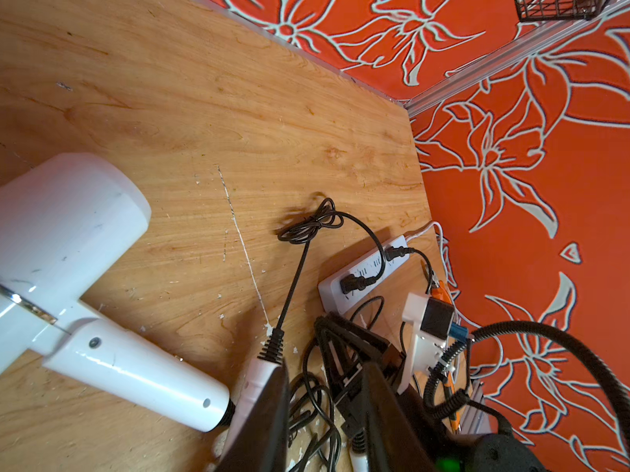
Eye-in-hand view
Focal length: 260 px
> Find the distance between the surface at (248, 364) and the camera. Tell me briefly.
From the lens, the surface at (248, 364) is about 271 mm away.
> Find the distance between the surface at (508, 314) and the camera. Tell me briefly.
From the lens, the surface at (508, 314) is about 659 mm away.
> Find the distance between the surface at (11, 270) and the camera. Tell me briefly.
From the lens, the surface at (11, 270) is about 129 mm away.
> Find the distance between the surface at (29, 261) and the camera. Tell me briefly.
From the lens, the surface at (29, 261) is about 134 mm away.
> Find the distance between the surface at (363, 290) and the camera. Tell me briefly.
From the lens, the surface at (363, 290) is about 388 mm away.
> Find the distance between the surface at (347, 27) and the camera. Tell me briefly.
From the lens, the surface at (347, 27) is about 427 mm away.
